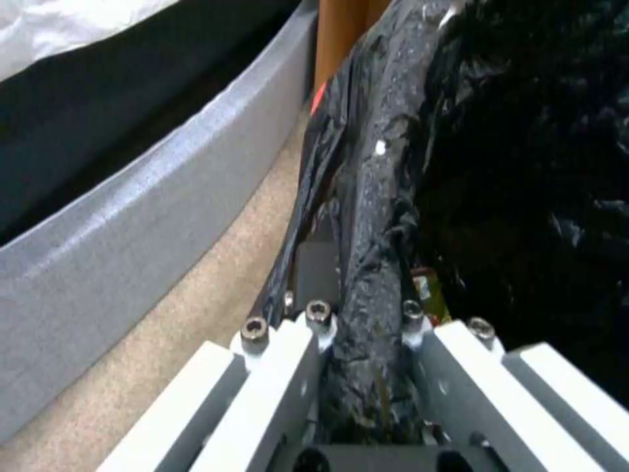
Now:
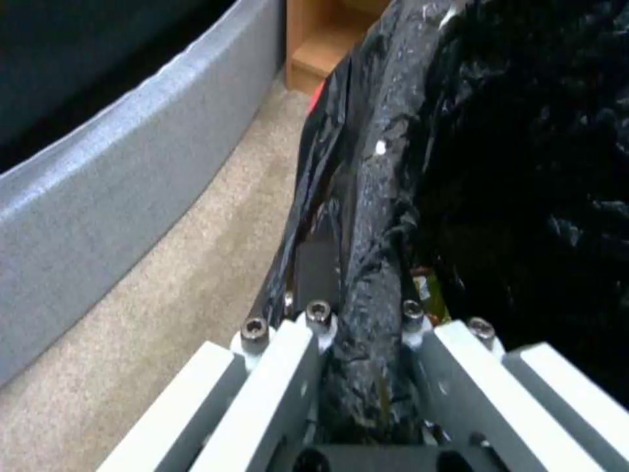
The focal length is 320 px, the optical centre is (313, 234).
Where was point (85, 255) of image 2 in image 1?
[132, 279]
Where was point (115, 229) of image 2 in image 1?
[159, 255]
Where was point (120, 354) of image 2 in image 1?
[160, 374]
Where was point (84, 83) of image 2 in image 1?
[140, 122]
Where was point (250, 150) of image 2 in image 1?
[279, 180]
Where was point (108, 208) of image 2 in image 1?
[154, 236]
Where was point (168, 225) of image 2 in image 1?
[203, 250]
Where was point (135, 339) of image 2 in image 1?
[173, 360]
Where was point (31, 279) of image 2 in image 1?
[86, 301]
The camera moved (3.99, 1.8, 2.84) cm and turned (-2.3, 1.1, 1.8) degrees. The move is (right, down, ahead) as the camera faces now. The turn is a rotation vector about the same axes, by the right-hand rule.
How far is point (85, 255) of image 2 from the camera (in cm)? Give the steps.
Match in image 1: (132, 279)
Lens distortion: small, but non-square pixels can throw off triangulation
Depth by eye ≈ 44.1 cm
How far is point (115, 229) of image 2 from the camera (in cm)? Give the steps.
Match in image 1: (159, 255)
Lens distortion: small
Without the rotation = (159, 255) rotated by (2.3, -1.1, -1.8) degrees = (152, 247)
Disparity in x = 152 - 115 = 37 px
Pixels from centre = 152 - 313 = -161 px
Depth = (focal length · move right - pixels from centre · move ahead) / disparity = (320 · 3.99 - (-161) · 2.84) / 37 = (1276.8 - (-457.24)) / 37 = 1734.04 / 37 = 46.9 cm
